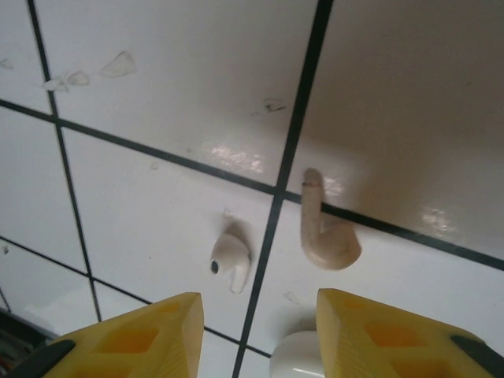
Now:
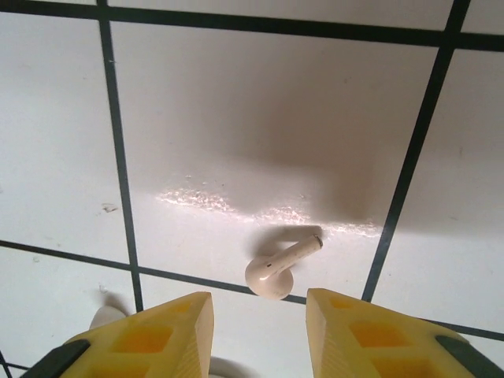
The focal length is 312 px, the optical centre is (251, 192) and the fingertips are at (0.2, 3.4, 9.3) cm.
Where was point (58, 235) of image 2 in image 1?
[191, 138]
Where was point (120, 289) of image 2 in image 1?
[251, 216]
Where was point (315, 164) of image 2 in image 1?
out of view
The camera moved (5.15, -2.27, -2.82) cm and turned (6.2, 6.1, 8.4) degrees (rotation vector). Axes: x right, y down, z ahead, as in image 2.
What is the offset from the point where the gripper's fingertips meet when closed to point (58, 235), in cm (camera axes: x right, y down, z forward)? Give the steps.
In image 1: (191, 138)
Lens distortion: small
Corrected for the turn = (191, 138) rotated by (-6.2, -6.1, -8.4) degrees = (152, 183)
Disparity in x = 152 - 58 = 94 px
Pixels from centre = 152 - 251 = -99 px
Depth = (focal length * move right - pixels from centre * move ahead) / disparity = (312 * 5.15 - (-99) * (-2.82)) / 94 = (1606.8 - 279.18) / 94 = 1327.62 / 94 = 14.1 cm
Right of the camera = (x - centre x) * depth / focal length = (58 - 251) * 14.1 / 312 = -8.7 cm
Down from the camera = (y - centre y) * depth / focal length = (235 - 192) * 14.1 / 312 = 1.9 cm
From the fingertips = (right, down, depth) - fingertips = (-8.7, 1.9, 14.1) - (0.2, 3.4, 9.3) = (-8.9, -1.5, 4.8) cm
Would closing now pinch that exact spot? no
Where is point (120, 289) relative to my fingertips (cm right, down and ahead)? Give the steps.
In image 1: (251, 216)
Lens distortion: small
Corrected for the turn = (251, 216) rotated by (-6.2, -6.1, -8.4) degrees = (224, 253)
Disparity in x = 224 - 120 = 104 px
Pixels from centre = 224 - 251 = -27 px
Depth = (focal length * move right - pixels from centre * move ahead) / disparity = (312 * 5.15 - (-27) * (-2.82)) / 104 = (1606.8 - 76.14) / 104 = 1530.66 / 104 = 14.7 cm
Right of the camera = (x - centre x) * depth / focal length = (120 - 251) * 14.7 / 312 = -6.2 cm
Down from the camera = (y - centre y) * depth / focal length = (289 - 192) * 14.7 / 312 = 4.6 cm
From the fingertips = (right, down, depth) - fingertips = (-6.2, 4.6, 14.7) - (0.2, 3.4, 9.3) = (-6.4, 1.2, 5.4) cm
Would closing now pinch that exact spot? no
